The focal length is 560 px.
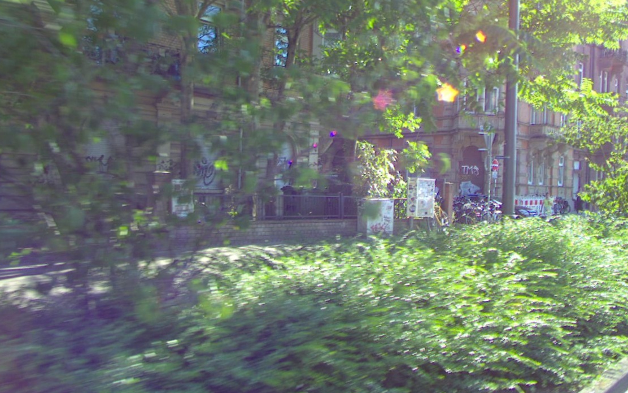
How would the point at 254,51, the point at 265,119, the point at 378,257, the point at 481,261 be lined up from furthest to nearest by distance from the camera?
1. the point at 481,261
2. the point at 378,257
3. the point at 265,119
4. the point at 254,51

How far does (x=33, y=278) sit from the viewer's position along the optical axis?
713cm

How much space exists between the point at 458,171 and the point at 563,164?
11006 millimetres

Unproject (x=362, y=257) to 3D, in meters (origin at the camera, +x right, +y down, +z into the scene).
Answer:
(0.40, 0.50, 4.95)

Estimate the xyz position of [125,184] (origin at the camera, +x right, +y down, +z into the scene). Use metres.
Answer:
(-1.15, -0.07, 3.28)

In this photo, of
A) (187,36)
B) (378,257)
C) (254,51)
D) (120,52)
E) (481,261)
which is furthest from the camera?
(481,261)

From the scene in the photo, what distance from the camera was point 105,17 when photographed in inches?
98.8

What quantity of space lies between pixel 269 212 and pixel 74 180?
10509mm

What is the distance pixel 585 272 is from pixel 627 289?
1.59ft

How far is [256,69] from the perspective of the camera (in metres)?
12.5

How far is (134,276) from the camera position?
757 cm

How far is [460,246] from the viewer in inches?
224

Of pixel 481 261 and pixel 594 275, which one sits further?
pixel 594 275

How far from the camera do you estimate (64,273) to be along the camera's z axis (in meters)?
7.54

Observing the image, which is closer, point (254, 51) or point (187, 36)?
point (254, 51)

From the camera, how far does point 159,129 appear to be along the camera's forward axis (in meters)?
3.26

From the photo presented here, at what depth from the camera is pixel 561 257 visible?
6252mm

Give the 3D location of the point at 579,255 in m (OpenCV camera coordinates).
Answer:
(2.86, 0.62, 6.61)

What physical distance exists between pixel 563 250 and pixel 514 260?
2284 millimetres

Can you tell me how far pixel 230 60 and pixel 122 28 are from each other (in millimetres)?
622

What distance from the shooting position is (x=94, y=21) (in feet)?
8.19

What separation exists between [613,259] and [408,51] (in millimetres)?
5050

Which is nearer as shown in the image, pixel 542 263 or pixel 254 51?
pixel 254 51
